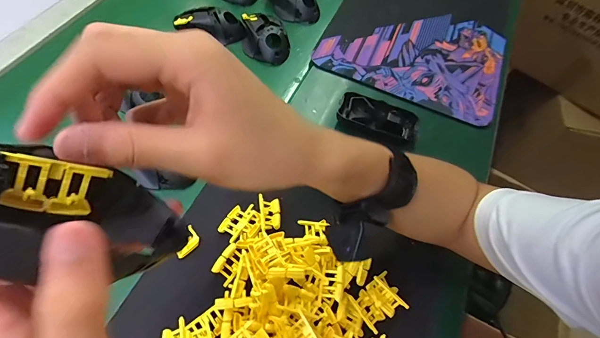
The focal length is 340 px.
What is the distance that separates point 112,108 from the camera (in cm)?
18.9

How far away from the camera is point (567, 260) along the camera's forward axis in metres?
0.24

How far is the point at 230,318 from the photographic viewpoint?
33.7 centimetres

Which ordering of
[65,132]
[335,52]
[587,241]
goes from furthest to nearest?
[335,52], [587,241], [65,132]

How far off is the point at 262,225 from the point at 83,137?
0.843 feet

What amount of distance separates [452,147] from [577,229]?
0.893 ft

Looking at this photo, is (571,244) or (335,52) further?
(335,52)

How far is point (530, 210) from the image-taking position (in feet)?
0.93

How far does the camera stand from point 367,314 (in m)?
0.36

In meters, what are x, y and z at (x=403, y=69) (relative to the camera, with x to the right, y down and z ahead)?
(0.171, -0.165, 0.566)

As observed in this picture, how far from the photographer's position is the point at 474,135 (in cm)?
52.6

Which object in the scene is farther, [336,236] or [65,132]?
[336,236]

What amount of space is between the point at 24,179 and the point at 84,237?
62mm

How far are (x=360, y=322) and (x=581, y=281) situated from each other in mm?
193

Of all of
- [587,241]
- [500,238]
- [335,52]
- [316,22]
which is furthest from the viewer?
[316,22]

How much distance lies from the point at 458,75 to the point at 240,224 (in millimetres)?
445

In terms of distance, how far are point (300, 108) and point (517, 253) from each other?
330mm

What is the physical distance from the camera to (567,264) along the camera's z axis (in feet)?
0.81

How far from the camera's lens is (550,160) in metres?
1.08

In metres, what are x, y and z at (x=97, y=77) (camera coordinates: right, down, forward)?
(-0.089, -0.040, 0.150)

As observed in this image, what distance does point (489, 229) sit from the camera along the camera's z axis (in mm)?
299

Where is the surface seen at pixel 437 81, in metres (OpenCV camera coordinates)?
(0.227, -0.144, 0.564)

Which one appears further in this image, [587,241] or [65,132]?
[587,241]
